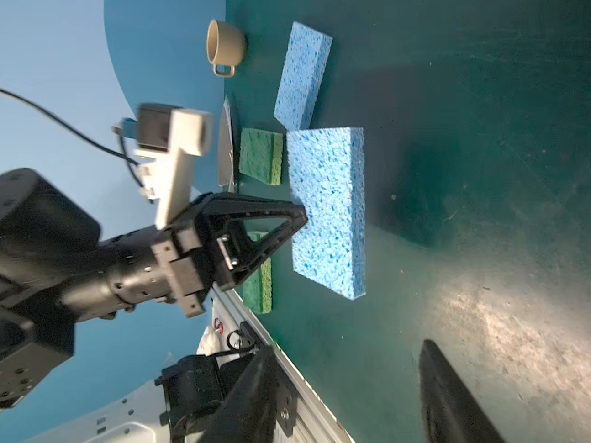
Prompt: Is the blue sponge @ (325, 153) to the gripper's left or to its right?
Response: Left.

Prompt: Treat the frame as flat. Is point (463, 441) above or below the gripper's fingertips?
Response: Below.

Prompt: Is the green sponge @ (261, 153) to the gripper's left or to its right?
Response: Left.

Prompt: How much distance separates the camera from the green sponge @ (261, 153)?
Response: Around 47 cm.

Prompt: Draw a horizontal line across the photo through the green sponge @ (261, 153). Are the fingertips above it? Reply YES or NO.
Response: NO.

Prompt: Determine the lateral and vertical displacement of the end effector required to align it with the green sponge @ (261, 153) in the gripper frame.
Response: Left: 12 cm, down: 7 cm.

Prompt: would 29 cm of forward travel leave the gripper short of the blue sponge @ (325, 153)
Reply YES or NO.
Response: NO.

